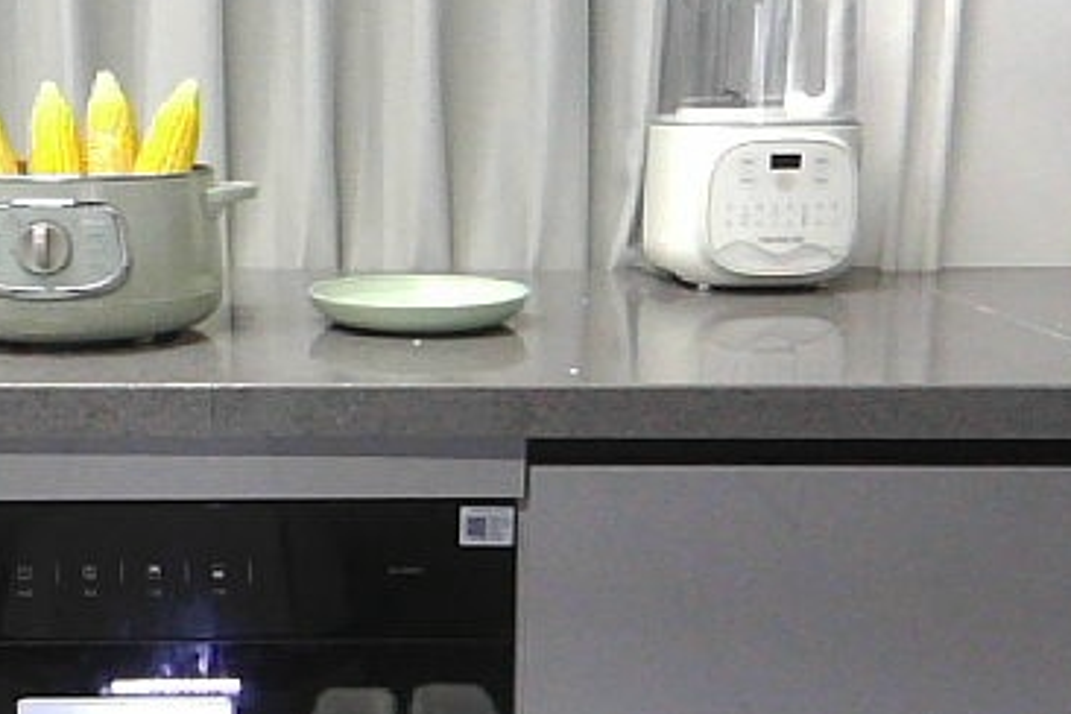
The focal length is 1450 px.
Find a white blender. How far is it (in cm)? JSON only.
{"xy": [756, 109], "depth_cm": 139.2}
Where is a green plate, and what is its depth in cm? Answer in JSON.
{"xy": [422, 302], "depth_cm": 125.4}
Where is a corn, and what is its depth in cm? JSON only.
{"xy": [54, 136], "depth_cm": 124.4}
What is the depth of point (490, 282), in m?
1.378
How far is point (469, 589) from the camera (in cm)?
103.7
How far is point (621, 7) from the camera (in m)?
1.539
